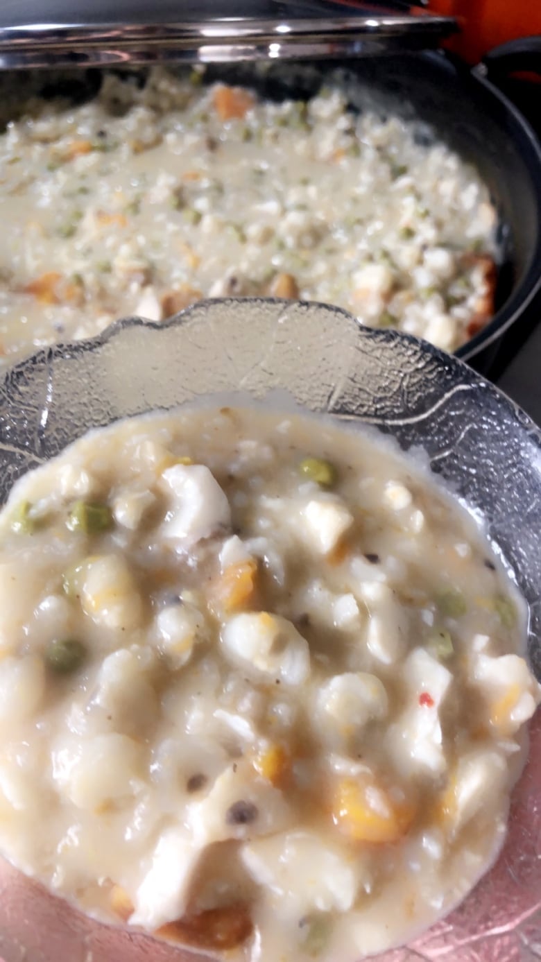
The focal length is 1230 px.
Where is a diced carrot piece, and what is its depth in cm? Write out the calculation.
Position in the image: (211, 929)
Opposite edges: (156, 934), (251, 924)
Apparent size = sqrt((251 - 156)^2 + (934 - 924)^2) = 96 px
Physical size ≈ 2.0 cm
Distance = focal length * physical size / apparent size = 1230 * 2.0 / 96 = 25.6 cm
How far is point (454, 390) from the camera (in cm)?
34.5
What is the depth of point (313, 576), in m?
0.303
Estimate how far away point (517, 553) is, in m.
0.328
